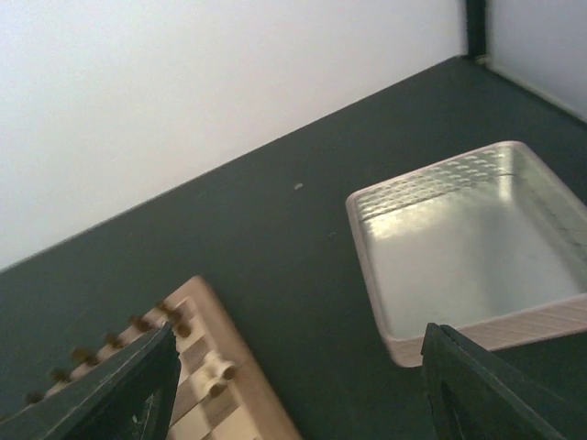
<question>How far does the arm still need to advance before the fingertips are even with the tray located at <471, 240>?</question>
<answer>233 millimeters</answer>
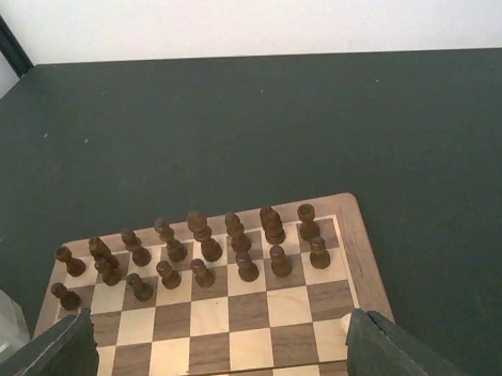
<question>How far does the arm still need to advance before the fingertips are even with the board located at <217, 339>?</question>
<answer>157 millimeters</answer>
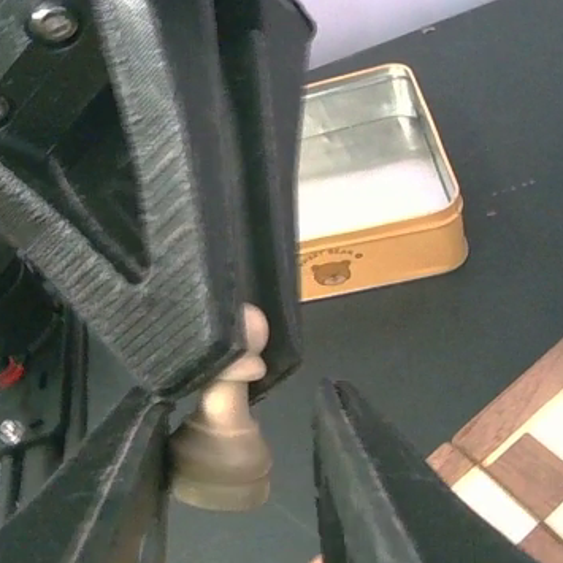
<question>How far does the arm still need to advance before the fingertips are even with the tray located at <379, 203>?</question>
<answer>360 millimeters</answer>
